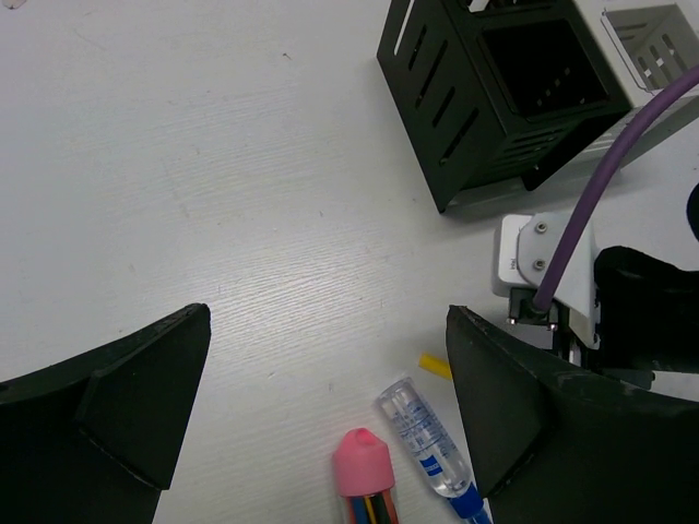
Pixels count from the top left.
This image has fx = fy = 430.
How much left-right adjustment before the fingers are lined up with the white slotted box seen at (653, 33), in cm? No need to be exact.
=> 27 cm to the right
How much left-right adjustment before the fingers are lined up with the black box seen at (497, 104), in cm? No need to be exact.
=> 11 cm to the right
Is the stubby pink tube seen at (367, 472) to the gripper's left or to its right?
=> right
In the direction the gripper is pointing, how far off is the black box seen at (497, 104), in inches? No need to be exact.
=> 7 in
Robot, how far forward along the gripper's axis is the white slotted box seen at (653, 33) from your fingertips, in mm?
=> 308 mm
